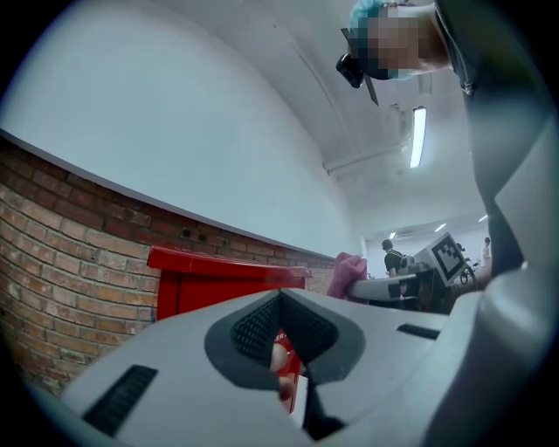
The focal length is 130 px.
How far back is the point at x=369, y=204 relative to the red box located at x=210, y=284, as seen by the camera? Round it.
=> around 2.55 meters
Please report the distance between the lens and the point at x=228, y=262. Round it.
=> around 0.18 meters
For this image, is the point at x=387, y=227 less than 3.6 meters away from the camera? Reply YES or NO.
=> YES
